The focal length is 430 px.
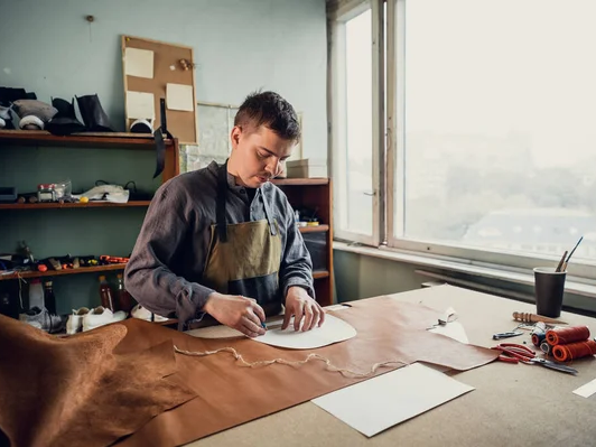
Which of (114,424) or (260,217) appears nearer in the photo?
(114,424)

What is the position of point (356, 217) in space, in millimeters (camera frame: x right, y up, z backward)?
(485, 46, -3501)

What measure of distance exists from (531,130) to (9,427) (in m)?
2.34

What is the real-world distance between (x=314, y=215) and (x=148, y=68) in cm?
147

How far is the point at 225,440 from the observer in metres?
0.72

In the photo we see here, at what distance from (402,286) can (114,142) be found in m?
1.94

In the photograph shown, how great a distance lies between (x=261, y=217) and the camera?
1.57 metres

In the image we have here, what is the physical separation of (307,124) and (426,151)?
1.09 meters

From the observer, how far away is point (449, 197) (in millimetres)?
2625

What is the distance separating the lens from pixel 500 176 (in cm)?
230

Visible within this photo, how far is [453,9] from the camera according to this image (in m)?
2.57

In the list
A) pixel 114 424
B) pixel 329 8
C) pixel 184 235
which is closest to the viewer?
pixel 114 424

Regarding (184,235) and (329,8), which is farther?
(329,8)

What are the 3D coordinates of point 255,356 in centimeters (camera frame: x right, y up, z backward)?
(-10, -33, -105)

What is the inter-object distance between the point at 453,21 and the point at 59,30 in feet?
7.73

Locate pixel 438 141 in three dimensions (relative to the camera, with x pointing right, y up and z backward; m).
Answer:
(0.90, 0.52, -2.70)

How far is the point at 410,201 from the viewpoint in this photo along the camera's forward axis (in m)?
2.95

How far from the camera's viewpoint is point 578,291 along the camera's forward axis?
1744 mm

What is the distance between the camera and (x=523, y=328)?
1.28m

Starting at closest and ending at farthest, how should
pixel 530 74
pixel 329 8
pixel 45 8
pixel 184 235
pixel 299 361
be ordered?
pixel 299 361 < pixel 184 235 < pixel 530 74 < pixel 45 8 < pixel 329 8

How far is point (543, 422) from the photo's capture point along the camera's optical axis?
0.76 meters

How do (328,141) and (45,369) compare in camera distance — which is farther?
(328,141)

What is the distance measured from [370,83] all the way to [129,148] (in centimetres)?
177
